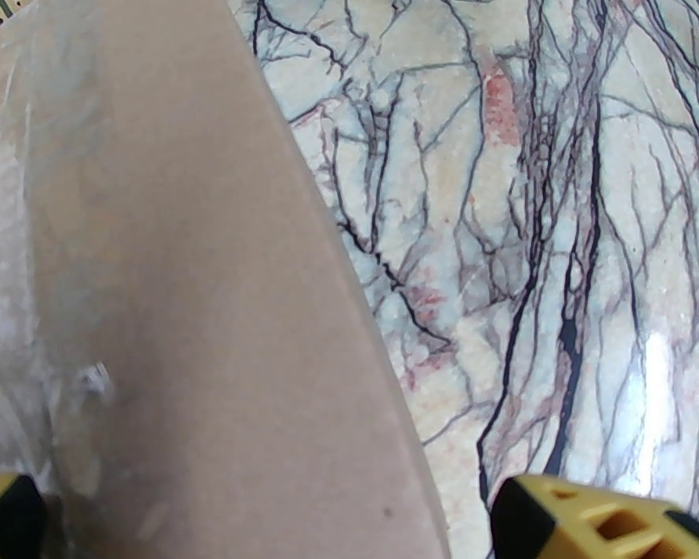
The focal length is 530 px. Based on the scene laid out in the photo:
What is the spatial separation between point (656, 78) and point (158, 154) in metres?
0.350

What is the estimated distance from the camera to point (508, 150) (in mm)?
296

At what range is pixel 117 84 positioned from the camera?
0.384ft

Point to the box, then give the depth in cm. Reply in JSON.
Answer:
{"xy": [190, 338], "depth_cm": 9.2}

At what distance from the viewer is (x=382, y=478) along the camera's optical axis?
81 millimetres

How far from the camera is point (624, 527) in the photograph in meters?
0.068

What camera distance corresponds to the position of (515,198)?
11.15 inches

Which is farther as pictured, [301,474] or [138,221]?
[138,221]

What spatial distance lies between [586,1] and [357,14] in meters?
0.190

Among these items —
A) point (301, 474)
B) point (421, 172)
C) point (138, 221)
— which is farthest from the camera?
point (421, 172)

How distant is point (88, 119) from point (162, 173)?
31 mm

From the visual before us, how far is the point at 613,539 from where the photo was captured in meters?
0.065

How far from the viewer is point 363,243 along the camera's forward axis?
286mm

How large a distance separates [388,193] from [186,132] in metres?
0.196

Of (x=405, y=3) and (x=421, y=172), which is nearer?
(x=421, y=172)

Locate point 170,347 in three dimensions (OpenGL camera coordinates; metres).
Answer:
(-0.032, -0.013, -0.092)

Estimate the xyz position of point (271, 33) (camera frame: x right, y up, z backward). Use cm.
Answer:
(-5.5, 18.7, -36.5)

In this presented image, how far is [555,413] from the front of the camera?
0.775ft
